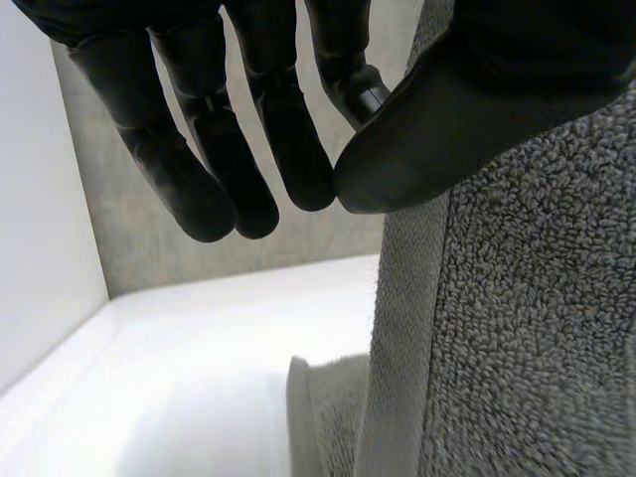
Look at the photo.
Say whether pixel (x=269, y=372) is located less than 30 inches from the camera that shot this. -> yes
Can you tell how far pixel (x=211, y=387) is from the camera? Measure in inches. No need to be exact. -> 13 inches
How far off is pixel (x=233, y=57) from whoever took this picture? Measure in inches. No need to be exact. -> 24 inches
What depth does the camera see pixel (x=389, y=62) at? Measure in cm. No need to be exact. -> 64 centimetres
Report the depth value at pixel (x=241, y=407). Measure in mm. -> 303 millimetres
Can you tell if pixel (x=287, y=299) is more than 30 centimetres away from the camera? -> yes
